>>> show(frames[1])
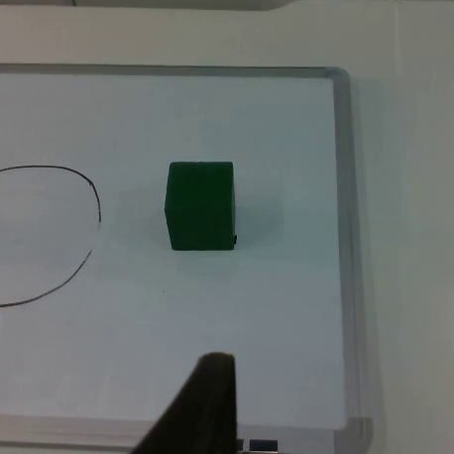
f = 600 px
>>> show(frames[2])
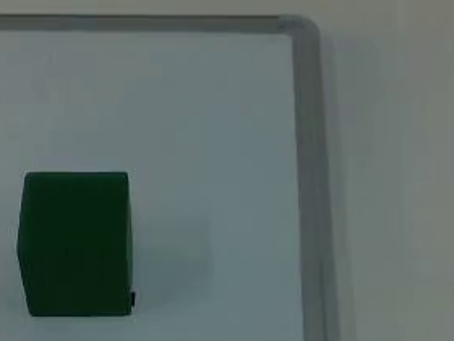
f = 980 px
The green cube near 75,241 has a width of 5.0cm.
